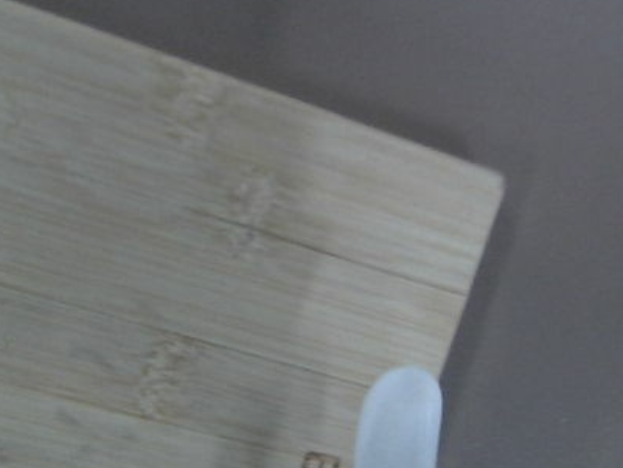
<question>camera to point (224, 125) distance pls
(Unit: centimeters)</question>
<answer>about 18.0 centimeters</answer>
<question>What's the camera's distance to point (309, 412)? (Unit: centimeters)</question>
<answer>about 19.2 centimeters</answer>
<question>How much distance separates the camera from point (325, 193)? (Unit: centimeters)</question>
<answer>about 18.6 centimeters</answer>
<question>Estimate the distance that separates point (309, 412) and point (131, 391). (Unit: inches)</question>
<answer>about 1.8 inches</answer>
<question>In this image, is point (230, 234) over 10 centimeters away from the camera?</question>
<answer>yes</answer>
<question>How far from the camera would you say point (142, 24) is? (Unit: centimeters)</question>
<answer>about 18.5 centimeters</answer>
